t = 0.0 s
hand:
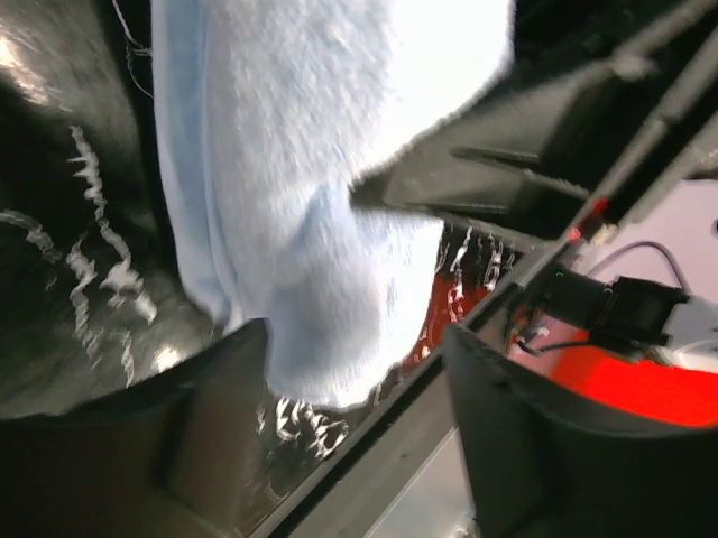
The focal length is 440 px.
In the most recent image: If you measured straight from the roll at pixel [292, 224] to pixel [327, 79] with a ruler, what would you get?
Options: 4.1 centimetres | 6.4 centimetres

4.1 centimetres

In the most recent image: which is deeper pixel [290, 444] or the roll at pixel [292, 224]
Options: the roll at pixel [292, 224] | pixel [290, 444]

pixel [290, 444]

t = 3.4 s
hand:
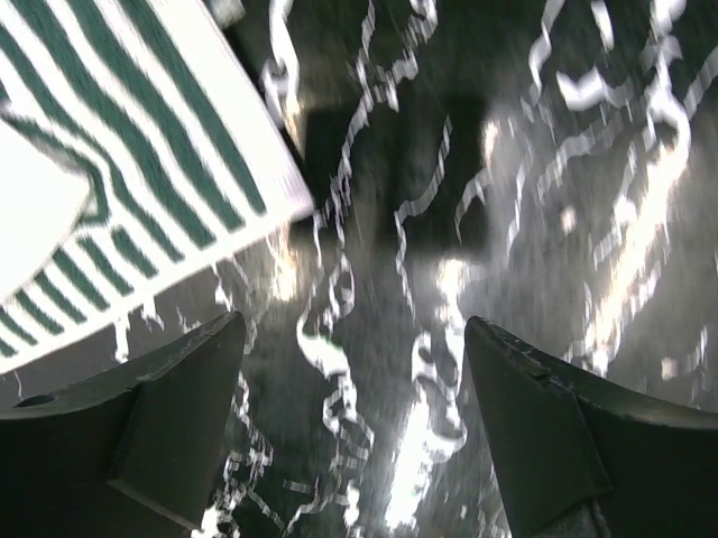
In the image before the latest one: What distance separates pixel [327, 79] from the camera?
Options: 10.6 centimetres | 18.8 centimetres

10.6 centimetres

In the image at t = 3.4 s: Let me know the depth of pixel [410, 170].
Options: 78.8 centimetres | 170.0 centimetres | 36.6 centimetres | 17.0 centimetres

17.0 centimetres

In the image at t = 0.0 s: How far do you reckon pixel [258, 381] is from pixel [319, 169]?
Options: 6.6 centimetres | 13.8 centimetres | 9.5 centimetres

6.6 centimetres

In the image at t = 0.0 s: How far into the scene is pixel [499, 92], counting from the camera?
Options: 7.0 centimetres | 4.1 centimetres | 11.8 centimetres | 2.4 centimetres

11.8 centimetres

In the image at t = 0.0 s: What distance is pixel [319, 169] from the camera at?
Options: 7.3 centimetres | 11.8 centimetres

11.8 centimetres

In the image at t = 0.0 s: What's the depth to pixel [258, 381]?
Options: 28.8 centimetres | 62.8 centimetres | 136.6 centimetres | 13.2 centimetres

13.2 centimetres

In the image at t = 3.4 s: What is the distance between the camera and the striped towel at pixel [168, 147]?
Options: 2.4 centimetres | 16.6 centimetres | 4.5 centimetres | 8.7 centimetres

16.6 centimetres

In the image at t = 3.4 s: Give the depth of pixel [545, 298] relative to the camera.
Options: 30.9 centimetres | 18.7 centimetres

18.7 centimetres

